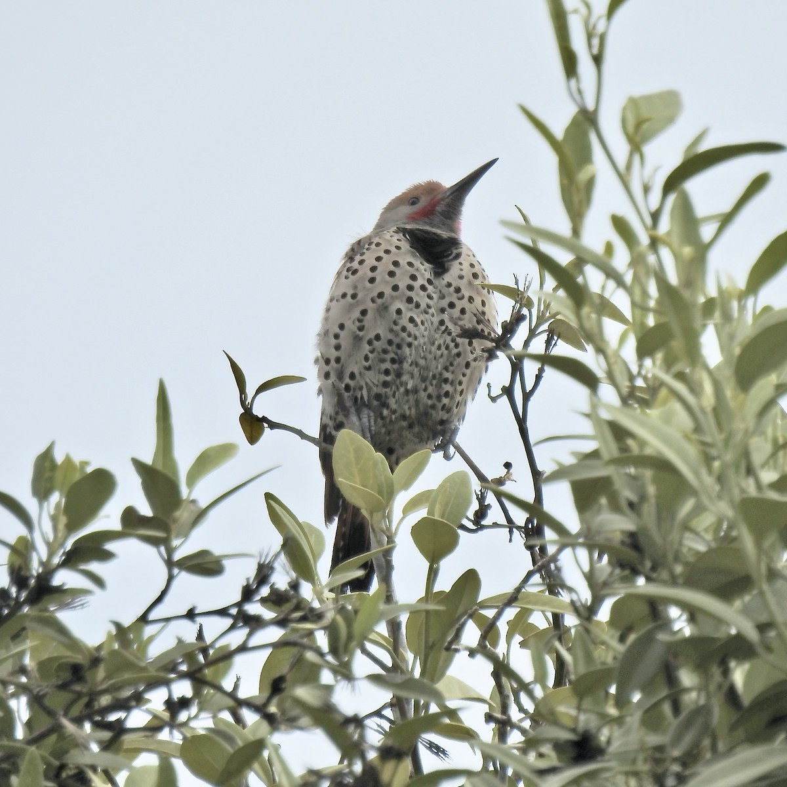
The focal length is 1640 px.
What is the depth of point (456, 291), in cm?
101.2
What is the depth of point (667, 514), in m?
0.48
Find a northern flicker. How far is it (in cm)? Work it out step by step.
Position in the image: (401, 342)
Endpoints: (351, 587), (439, 184)
Size in pixels = √((439 − 351)² + (587 − 184)²) = 412 px
True size ≈ 25.5 cm
Depth = focal length × true size / size in pixels = 1640 × 25.5 / 412 = 101.5 cm
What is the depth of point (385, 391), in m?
1.01
